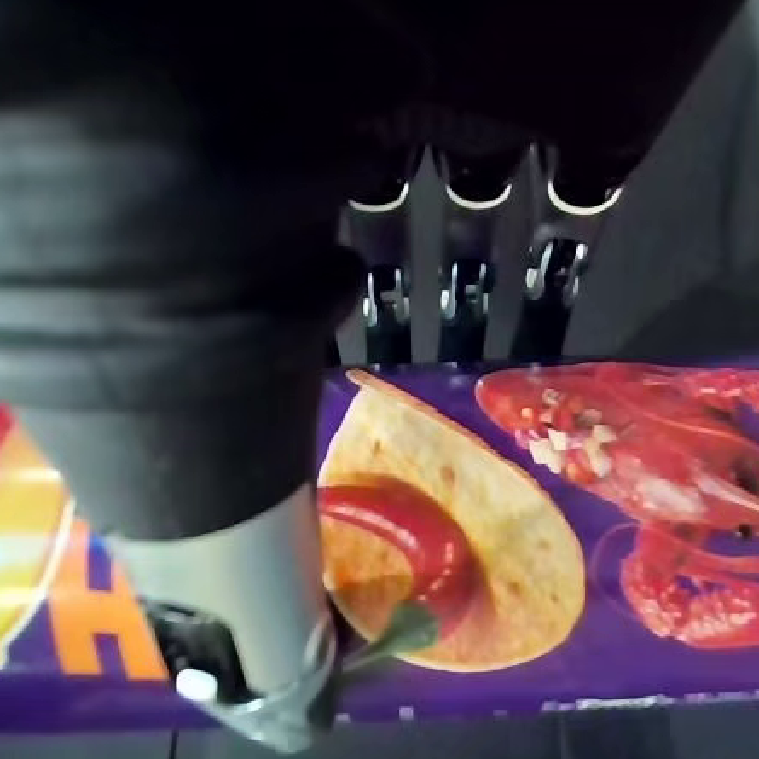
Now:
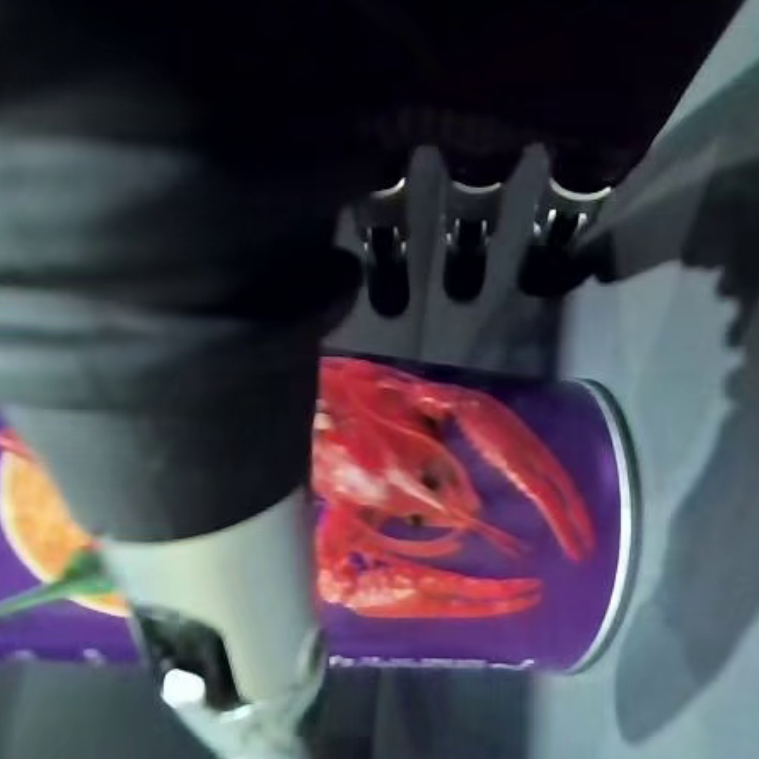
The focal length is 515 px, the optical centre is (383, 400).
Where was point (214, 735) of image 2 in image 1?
on the gripper
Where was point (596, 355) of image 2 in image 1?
out of view
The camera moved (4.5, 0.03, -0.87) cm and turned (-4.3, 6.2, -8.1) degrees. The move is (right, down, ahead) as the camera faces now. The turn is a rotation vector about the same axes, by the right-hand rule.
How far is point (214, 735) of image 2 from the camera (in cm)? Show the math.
Match in image 1: it moves with the camera, so can't triangulate
Estimated depth ≈ 7.7 cm
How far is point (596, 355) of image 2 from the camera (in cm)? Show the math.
Match in image 1: out of view, so can't triangulate
Estimated depth ≈ 13.1 cm
